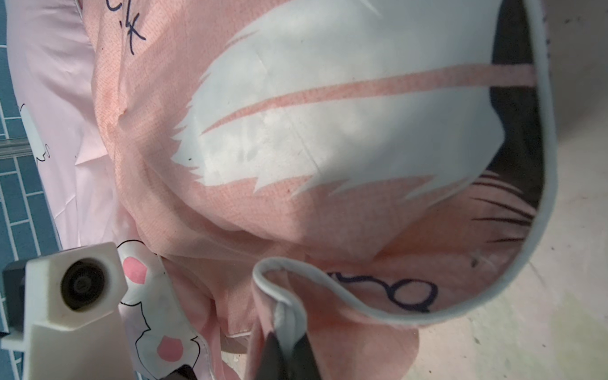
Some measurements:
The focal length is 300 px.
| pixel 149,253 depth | 307 millimetres |
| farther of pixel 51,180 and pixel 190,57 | Pixel 51,180 |
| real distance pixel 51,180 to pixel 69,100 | 165 millimetres |
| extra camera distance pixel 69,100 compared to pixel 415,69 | 259 millimetres |
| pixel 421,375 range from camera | 214 millimetres |
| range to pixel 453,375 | 198 millimetres |
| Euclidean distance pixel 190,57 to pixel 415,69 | 104 millimetres |
